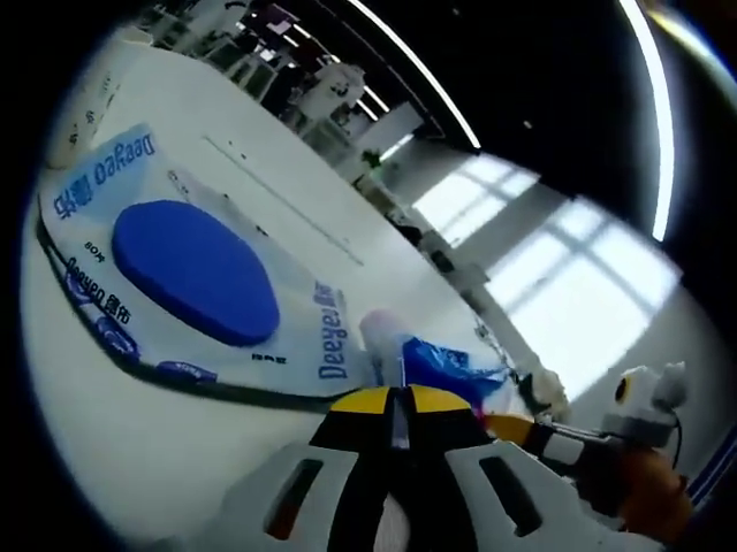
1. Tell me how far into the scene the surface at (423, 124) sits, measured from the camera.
490 centimeters.
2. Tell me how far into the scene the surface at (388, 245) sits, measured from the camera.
62 centimeters.
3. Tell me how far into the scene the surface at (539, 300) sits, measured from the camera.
213 centimeters.
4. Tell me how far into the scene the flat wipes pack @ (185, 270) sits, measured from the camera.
9 centimeters.
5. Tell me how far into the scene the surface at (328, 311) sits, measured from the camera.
16 centimeters.
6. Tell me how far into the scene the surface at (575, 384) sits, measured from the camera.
152 centimeters.
